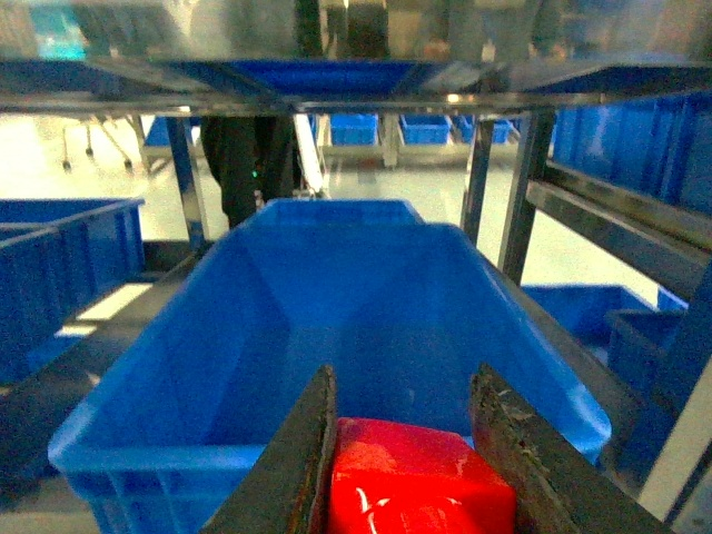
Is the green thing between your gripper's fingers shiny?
It looks shiny, but it's red rather than green.
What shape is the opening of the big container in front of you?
It's roughly rectangular.
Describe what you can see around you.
I'm looking down into a large, empty-looking blue bin, with a shiny red object at my gripper in the foreground. Metal framework surrounds the bin, with a horizontal metal structure across the top of my view. More blue containers are at the sides and in the background, and there's something dark and upright behind the bin, towards the left.
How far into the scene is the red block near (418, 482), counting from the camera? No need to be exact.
7 centimetres
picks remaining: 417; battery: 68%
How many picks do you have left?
417 picks.
